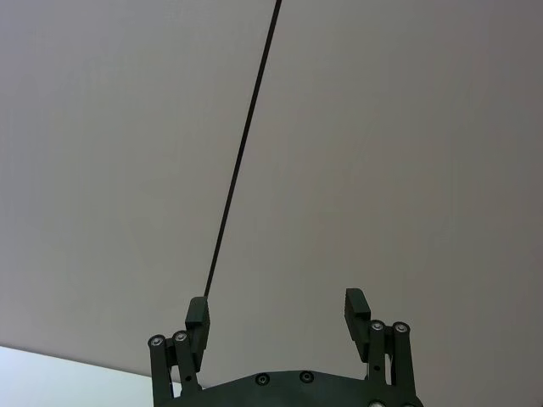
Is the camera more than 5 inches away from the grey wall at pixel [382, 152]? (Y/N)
Y
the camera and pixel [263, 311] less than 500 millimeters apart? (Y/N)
Y
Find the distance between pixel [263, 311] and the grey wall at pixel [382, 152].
18.8 centimeters
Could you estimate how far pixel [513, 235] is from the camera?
30.5 centimeters
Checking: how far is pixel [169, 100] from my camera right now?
25.6 centimeters
